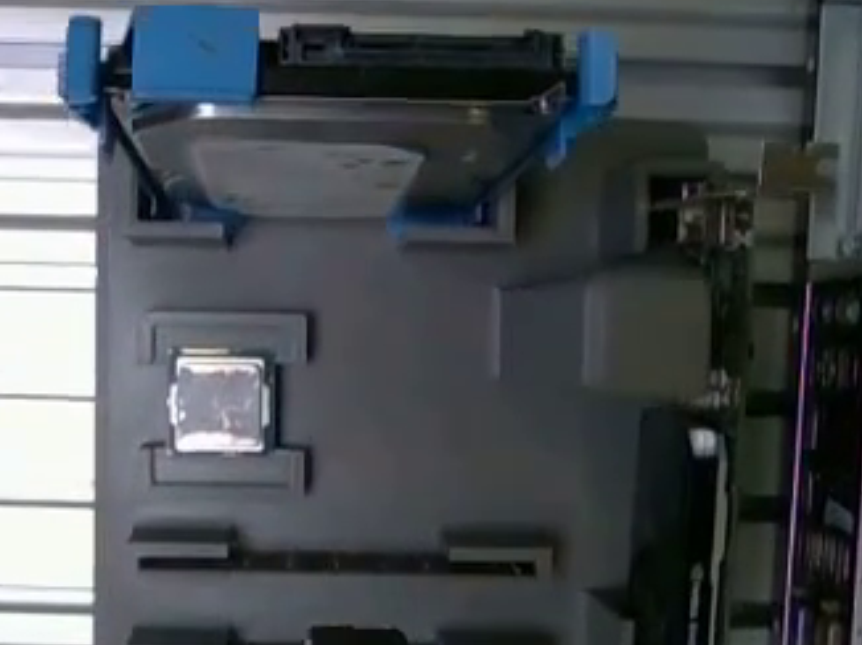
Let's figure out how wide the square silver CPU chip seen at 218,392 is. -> 3.5 cm
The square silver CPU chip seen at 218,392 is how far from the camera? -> 35.8 cm
